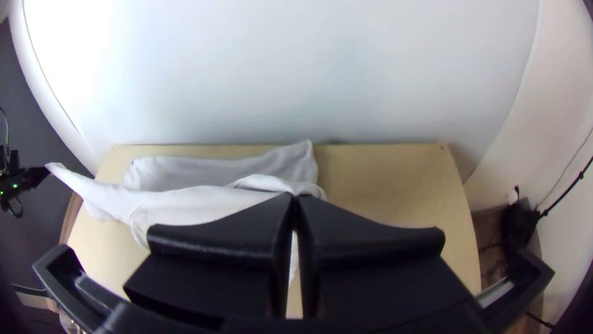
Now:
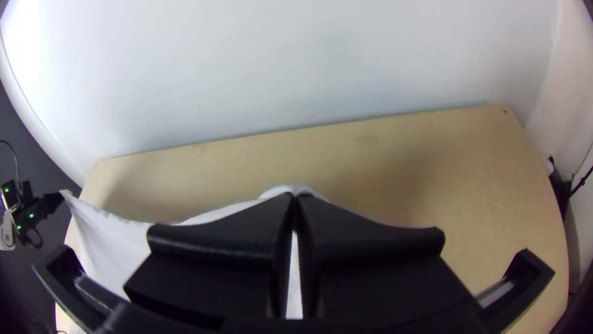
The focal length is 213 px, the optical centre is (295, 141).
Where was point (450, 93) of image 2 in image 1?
[401, 131]
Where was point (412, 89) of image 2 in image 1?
[371, 127]
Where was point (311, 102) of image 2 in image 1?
[299, 128]
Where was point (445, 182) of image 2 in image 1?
[375, 191]
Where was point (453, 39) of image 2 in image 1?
[404, 96]
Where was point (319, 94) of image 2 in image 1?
[305, 124]
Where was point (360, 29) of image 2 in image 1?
[336, 88]
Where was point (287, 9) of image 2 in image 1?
[291, 71]
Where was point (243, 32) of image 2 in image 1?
[260, 81]
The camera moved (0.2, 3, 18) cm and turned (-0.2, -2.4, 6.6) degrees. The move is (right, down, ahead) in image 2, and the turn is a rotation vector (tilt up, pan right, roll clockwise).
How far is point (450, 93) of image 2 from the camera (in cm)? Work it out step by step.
Match in image 1: (401, 131)
Lens distortion: too large to triangulate
Estimated depth ≈ 31.3 cm
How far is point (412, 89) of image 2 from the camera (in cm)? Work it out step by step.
Match in image 1: (371, 127)
Lens distortion: too large to triangulate
Estimated depth ≈ 31.8 cm
